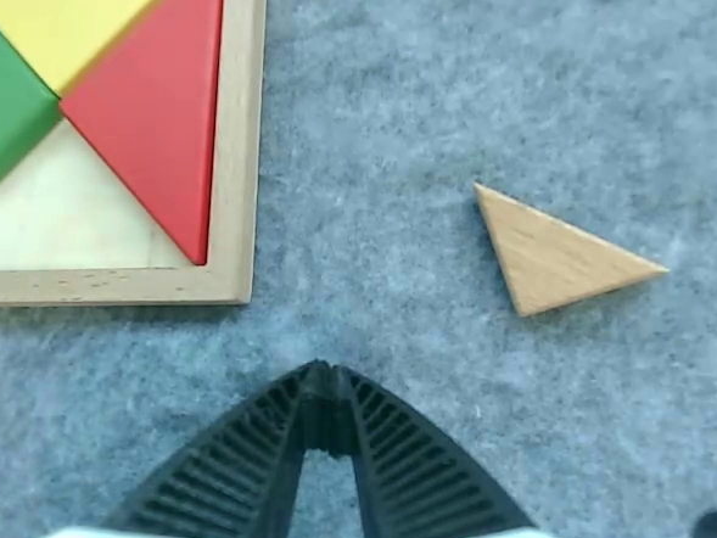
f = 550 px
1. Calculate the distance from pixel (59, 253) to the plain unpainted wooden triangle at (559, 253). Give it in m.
Just about 0.136 meters.
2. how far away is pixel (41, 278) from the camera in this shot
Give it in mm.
Approximately 154 millimeters.
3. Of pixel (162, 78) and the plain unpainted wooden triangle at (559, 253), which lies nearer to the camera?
The plain unpainted wooden triangle at (559, 253).
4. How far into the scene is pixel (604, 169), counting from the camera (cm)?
Close to 13.4 centimeters.
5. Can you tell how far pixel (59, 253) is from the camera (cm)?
15.9 centimeters.
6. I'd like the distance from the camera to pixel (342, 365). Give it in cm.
Pixel (342, 365) sits about 13.7 centimeters away.
